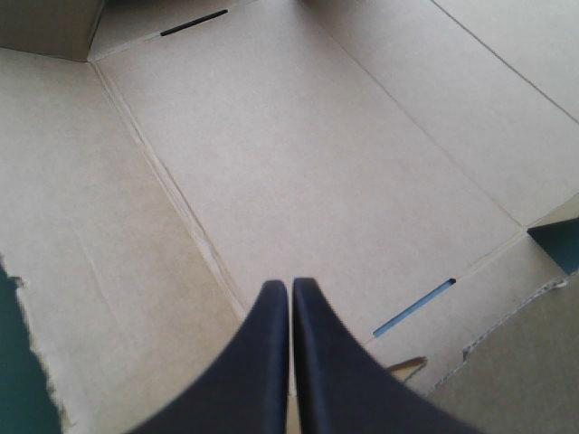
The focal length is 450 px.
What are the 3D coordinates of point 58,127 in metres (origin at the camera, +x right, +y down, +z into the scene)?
(-0.157, -0.047, 0.312)

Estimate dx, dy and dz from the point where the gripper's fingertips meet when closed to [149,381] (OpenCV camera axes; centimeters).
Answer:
(-6.6, 5.7, 9.5)

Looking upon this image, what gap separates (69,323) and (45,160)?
0.12m

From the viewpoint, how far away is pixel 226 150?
12.10 inches

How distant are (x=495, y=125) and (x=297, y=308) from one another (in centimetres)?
28.5

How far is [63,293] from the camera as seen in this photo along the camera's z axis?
9.58 inches

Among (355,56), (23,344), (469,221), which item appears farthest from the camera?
(355,56)

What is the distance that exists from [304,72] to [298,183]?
102 millimetres

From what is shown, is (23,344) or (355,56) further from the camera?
(355,56)

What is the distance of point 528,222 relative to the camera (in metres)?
0.29

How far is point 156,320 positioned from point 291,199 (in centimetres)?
10.9

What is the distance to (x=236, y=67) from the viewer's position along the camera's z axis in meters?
0.35

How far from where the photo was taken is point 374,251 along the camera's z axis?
10.76 inches

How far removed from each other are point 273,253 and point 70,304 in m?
0.11

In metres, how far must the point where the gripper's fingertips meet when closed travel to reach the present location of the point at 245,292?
0.14

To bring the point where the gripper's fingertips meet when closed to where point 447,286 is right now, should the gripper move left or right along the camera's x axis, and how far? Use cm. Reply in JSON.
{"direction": "right", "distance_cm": 9.3}

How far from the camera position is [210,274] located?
0.26 metres

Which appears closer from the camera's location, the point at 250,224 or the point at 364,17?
the point at 250,224

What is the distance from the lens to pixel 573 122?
334 mm

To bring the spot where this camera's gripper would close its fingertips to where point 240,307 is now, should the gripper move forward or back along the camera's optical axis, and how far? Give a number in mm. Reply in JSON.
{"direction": "forward", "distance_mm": 132}

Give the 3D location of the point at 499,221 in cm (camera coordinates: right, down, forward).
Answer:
(13.7, 1.7, 28.8)

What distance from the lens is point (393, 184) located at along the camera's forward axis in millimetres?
299

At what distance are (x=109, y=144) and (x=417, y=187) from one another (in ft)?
0.69

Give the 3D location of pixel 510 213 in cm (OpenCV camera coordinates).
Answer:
(14.5, 1.2, 29.1)

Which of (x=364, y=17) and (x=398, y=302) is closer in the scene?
(x=398, y=302)

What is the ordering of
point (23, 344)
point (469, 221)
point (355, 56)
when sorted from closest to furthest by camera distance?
1. point (23, 344)
2. point (469, 221)
3. point (355, 56)

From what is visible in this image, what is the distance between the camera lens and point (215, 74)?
0.34m
